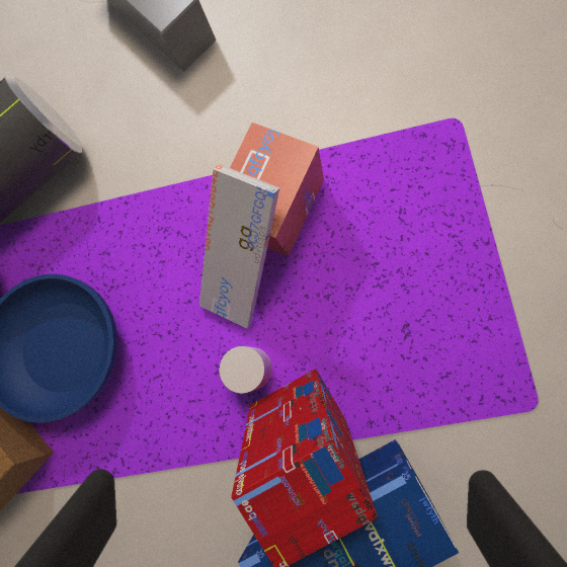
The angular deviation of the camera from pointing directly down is 13°.
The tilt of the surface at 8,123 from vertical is 65°.
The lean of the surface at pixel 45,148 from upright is 20°.
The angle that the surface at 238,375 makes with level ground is 0°.
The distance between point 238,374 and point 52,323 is 7 inches.
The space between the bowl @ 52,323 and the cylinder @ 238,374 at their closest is 3 inches.
